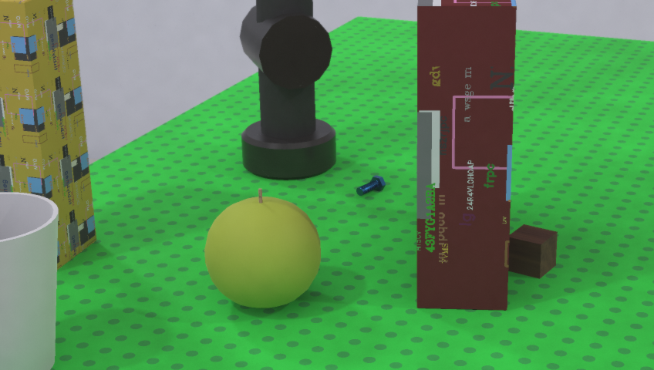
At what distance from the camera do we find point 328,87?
4.560 ft

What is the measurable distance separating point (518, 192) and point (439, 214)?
0.813 feet

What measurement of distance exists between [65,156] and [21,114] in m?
0.053

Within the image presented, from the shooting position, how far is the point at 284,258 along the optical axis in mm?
844

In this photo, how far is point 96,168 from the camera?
116.3 centimetres

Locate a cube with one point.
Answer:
(532, 250)

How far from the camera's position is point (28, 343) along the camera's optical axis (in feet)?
2.566

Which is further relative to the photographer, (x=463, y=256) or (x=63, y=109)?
(x=63, y=109)

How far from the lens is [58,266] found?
95.2 cm

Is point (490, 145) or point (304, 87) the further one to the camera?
point (304, 87)

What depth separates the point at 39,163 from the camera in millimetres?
918

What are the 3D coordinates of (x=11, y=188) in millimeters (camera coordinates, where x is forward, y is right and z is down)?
(935, -237, 3)

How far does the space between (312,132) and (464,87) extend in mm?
336

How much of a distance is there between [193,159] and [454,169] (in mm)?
403

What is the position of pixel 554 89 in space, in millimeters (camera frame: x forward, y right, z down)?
(1361, 249, -104)

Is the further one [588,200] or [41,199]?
[588,200]

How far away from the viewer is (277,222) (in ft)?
2.790

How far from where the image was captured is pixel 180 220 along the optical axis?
1039 millimetres
